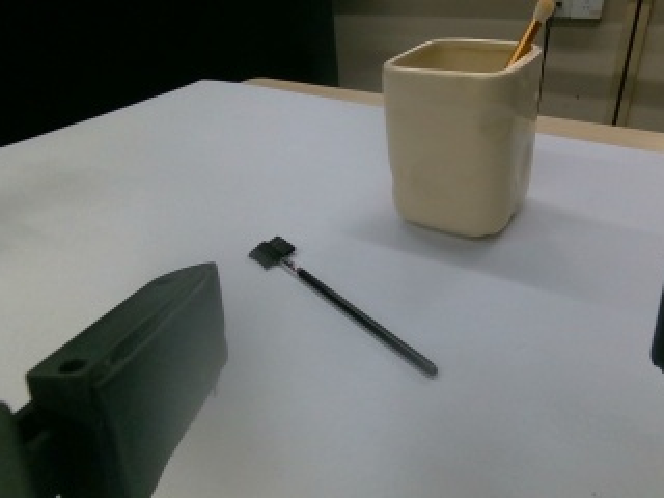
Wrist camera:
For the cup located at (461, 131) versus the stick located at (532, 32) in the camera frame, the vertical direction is down.
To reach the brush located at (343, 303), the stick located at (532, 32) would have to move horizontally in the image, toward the left.
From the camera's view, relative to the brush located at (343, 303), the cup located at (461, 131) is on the right.
